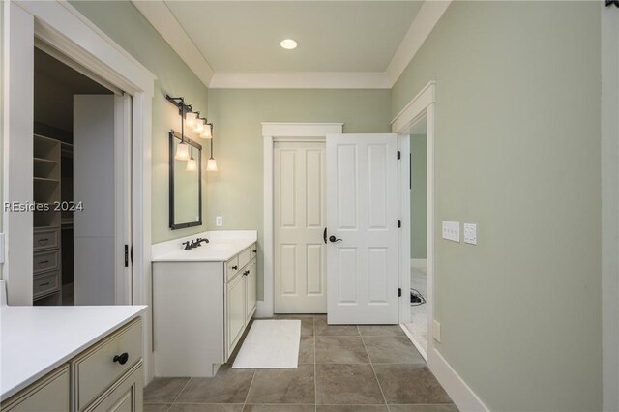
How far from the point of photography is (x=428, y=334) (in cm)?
209

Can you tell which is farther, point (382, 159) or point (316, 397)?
point (382, 159)

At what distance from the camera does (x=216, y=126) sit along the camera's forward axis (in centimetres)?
310

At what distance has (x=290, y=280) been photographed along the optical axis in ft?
10.5

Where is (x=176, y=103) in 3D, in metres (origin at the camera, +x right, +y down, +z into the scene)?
(-1.16, -0.89, 2.33)

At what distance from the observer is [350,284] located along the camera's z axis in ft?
9.39

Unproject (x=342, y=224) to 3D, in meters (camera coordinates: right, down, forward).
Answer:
(0.36, 0.20, 2.88)

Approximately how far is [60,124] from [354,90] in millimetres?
3519

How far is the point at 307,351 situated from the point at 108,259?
174 cm

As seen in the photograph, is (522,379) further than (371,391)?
No

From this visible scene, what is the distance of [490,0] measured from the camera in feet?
4.50

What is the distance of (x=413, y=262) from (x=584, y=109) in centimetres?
484

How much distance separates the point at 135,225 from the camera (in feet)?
6.15

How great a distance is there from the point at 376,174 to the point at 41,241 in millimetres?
3383

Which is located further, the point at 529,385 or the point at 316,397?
the point at 316,397

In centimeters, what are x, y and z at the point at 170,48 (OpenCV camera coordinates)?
(-118, -134, 227)

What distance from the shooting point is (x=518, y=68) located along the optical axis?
1194 millimetres

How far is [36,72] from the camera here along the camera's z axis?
88.2 inches

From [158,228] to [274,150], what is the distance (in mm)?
1584

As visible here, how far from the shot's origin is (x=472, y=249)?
1.54m

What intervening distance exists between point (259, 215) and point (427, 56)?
2.23 meters

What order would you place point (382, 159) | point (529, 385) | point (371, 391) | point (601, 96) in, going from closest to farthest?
point (601, 96) → point (529, 385) → point (371, 391) → point (382, 159)

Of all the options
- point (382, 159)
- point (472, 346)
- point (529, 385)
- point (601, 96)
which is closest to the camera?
point (601, 96)
